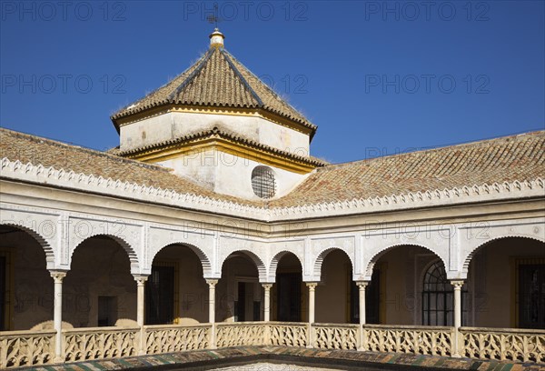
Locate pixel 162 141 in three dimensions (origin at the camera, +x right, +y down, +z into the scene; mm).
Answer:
(-3022, -1206, 18625)

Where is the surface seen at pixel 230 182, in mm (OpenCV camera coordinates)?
(-1105, -83, 17797)

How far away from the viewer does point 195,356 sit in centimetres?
1415

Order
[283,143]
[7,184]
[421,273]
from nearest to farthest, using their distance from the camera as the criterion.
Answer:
1. [7,184]
2. [421,273]
3. [283,143]

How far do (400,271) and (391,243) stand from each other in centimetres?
232

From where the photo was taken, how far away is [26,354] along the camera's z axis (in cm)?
1138

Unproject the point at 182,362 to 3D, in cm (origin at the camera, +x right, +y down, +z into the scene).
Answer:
(-180, 352, 1357)

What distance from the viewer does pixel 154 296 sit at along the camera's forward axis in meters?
16.3

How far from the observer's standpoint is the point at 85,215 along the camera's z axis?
41.8 feet

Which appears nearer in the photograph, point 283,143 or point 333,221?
point 333,221

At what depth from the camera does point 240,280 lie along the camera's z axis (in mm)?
18531

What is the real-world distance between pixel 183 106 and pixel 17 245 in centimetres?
652

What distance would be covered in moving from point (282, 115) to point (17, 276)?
8.97 m

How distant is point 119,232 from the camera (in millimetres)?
13344

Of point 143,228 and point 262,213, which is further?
point 262,213

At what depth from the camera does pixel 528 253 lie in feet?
49.2

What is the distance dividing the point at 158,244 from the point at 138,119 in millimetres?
6358

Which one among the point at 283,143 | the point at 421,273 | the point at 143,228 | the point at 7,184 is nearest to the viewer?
the point at 7,184

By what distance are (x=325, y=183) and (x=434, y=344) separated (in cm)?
632

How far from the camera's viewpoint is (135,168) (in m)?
16.1

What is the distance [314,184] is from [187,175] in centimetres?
360

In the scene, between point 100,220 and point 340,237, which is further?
point 340,237

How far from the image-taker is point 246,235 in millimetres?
16422
